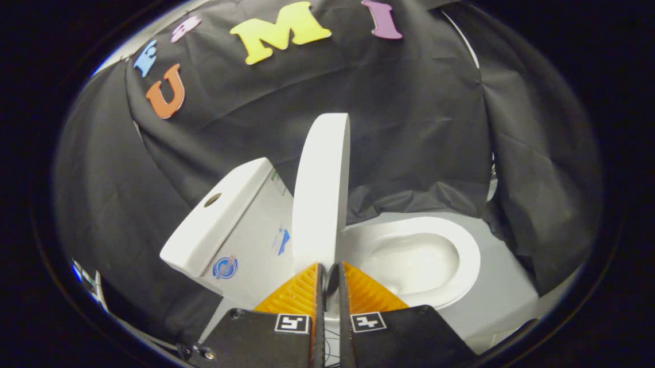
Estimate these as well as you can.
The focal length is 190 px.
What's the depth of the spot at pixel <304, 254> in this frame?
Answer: 0.139 m
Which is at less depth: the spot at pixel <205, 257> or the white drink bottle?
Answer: White drink bottle not found
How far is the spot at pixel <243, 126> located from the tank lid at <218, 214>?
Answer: 0.709 m
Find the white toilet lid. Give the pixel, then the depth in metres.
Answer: <322, 194>, 0.145 m
